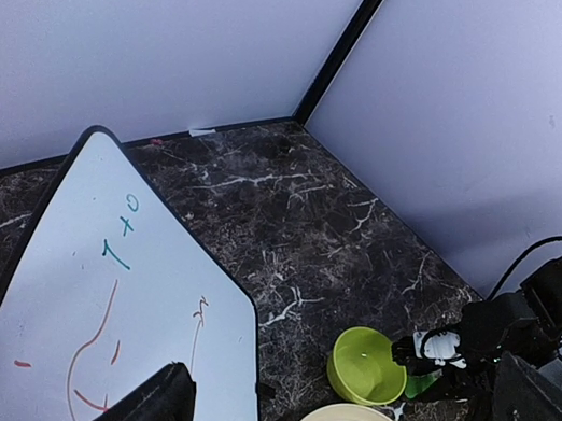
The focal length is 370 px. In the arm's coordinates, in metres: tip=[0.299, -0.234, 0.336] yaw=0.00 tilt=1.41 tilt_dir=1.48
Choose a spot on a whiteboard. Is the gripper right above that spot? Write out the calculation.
Whiteboard: pixel (115, 296)
Where the gripper would land: below the image
Error right in the image ≈ -0.092 m
Error up in the image ≈ 0.091 m
Image right, in the arm's axes = (cos(yaw), sin(yaw)) = (cos(0.00), sin(0.00)) = (1.000, 0.000)
Image up, in the arm's axes = (-sin(yaw), cos(yaw)) = (0.000, 1.000)
Move = error right × image right + error up × image up = -0.092 × (1.000, 0.000) + 0.091 × (0.000, 1.000) = (-0.092, 0.091) m
Goal = tip + move = (0.299, -0.234) + (-0.092, 0.091) = (0.207, -0.143) m
Distance to move = √((-0.092)² + 0.091²) = 0.129 m
Lined up (within 0.02 m)? 0.129 ≥ 0.02, so no
